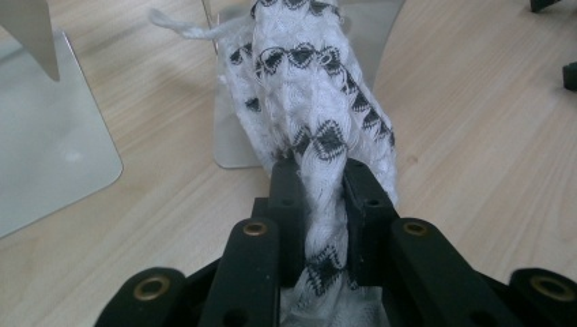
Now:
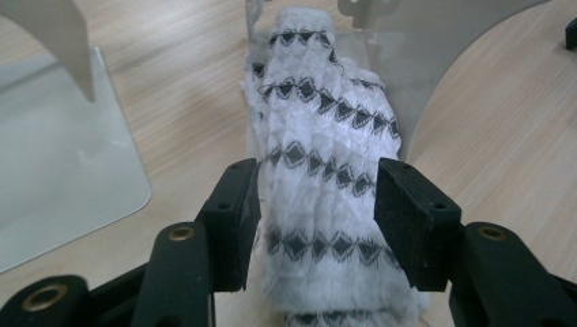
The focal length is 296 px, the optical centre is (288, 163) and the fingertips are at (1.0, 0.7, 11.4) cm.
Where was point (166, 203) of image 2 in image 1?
[138, 177]
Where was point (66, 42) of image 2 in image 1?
[29, 28]
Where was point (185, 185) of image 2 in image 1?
[156, 159]
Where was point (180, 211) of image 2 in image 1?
[151, 184]
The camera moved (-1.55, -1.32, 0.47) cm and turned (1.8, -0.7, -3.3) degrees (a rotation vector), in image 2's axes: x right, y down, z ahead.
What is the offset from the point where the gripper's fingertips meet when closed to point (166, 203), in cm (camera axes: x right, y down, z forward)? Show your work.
In image 1: (138, 177)
Lens distortion: small
Corrected for the turn = (138, 177) rotated by (-1.8, 0.7, 3.3) degrees = (141, 178)
Shift in x = 141 − 166 = -25 px
Pixels from centre = 141 − 288 = -147 px
Depth = (focal length × move right − pixels from centre × move ahead) / shift = (296 × (-1.55) − (-147) × 0.47) / (-25) = (-458.8 − (-69.09)) / (-25) = -389.71 / (-25) = 15.6 cm
Right of the camera = (x − centre x) × depth / focal length = (166 − 288) × 15.6 / 296 = -6.4 cm
Down from the camera = (y − centre y) × depth / focal length = (203 − 163) × 15.6 / 296 = 2.1 cm
From the fingertips = (right, down, depth) − fingertips = (-6.4, 2.1, 15.6) − (1.0, 0.7, 11.4) = (-7.4, 1.4, 4.2) cm
Is that point where the fingertips would close? no
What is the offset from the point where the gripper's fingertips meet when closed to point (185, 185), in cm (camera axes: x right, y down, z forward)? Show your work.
In image 1: (156, 159)
Lens distortion: small
Corrected for the turn = (156, 159) rotated by (-1.8, 0.7, 3.3) degrees = (161, 161)
Shift in x = 161 − 185 = -24 px
Pixels from centre = 161 − 288 = -127 px
Depth = (focal length × move right − pixels from centre × move ahead) / shift = (296 × (-1.55) − (-127) × 0.47) / (-24) = (-458.8 − (-59.69)) / (-24) = -399.11 / (-24) = 16.6 cm
Right of the camera = (x − centre x) × depth / focal length = (185 − 288) × 16.6 / 296 = -5.8 cm
Down from the camera = (y − centre y) × depth / focal length = (185 − 163) × 16.6 / 296 = 1.2 cm
From the fingertips = (right, down, depth) − fingertips = (-5.8, 1.2, 16.6) − (1.0, 0.7, 11.4) = (-6.8, 0.5, 5.2) cm
Is that point where the fingertips would close? no
